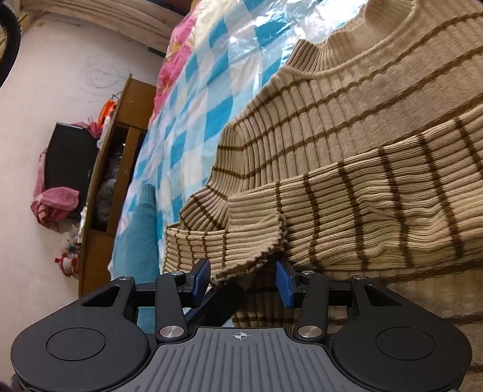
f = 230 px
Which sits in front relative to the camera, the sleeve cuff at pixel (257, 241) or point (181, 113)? It looks like the sleeve cuff at pixel (257, 241) is nearer.
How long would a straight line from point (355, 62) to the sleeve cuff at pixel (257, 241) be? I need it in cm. Just about 15.8 cm.
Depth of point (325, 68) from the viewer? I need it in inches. It's 6.8 in away.
